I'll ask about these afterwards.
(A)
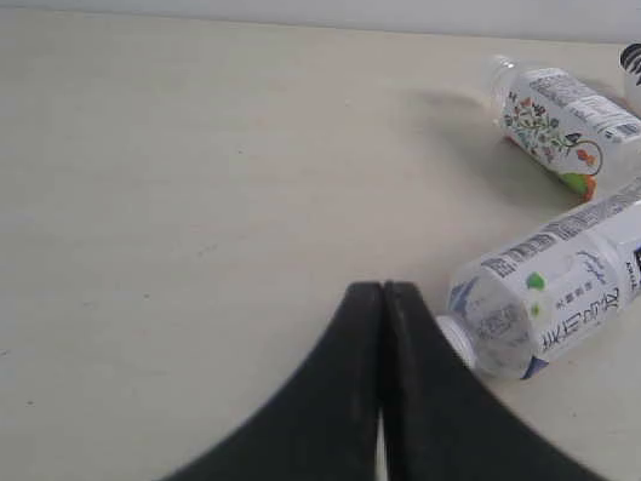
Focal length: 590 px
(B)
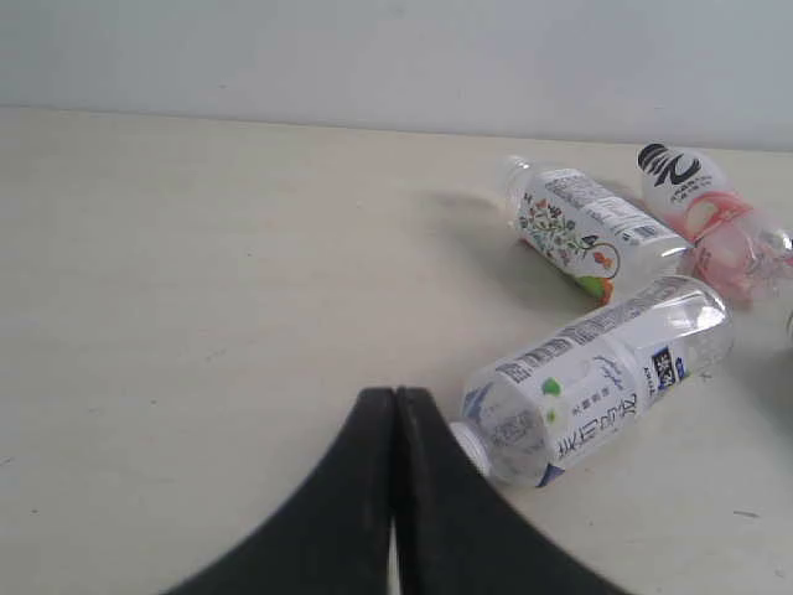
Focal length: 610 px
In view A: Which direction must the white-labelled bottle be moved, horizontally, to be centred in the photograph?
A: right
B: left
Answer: B
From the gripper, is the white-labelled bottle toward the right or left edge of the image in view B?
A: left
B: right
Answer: B
